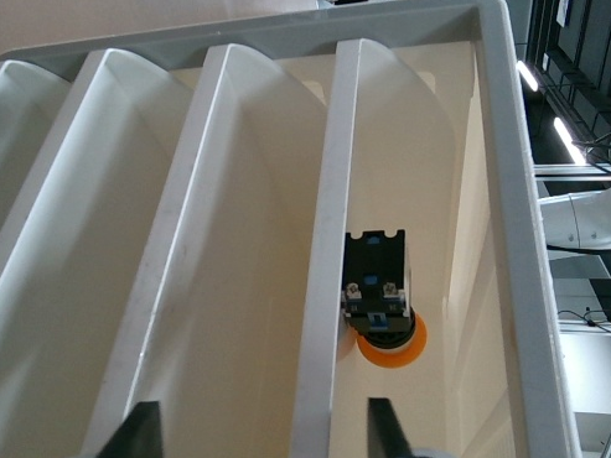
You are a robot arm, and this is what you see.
What's nearer the camera in this picture, point (553, 375) or point (331, 42)?
The nearer one is point (553, 375).

Which has more distance from the camera: point (336, 259) or point (425, 146)?
Point (425, 146) is deeper.

Would point (24, 140) be more than 60 cm from the camera in this shot?
Nope.

checking depth order, point (517, 345) or point (399, 218) nearer the camera?
Point (517, 345) is nearer the lens.

How much distance lies between point (331, 42) and point (553, 375), point to point?
approx 17.9 cm

Please estimate how far point (399, 218) lies from point (336, 259).
It comes to 14.7 cm.

